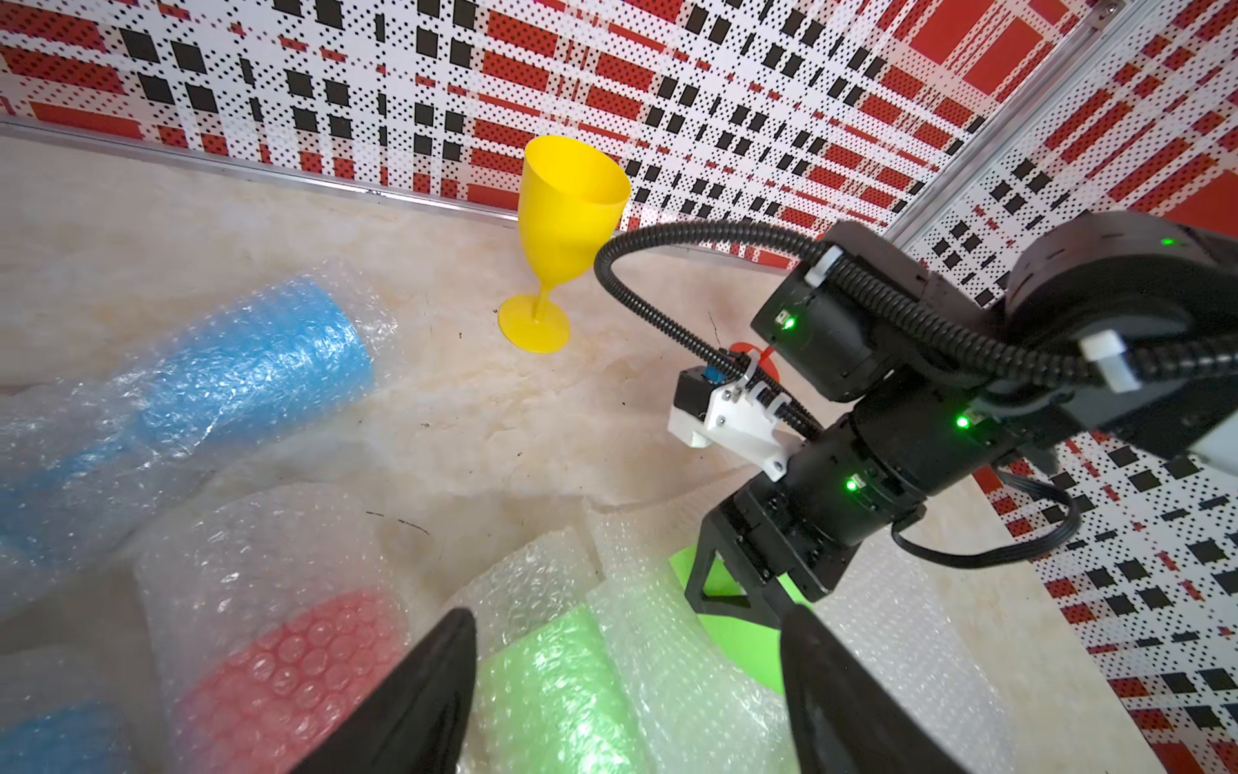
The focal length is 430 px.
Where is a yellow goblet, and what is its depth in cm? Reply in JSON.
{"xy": [565, 173], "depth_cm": 36.5}
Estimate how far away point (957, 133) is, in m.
0.65
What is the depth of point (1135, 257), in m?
0.14
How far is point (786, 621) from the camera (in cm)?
9.1
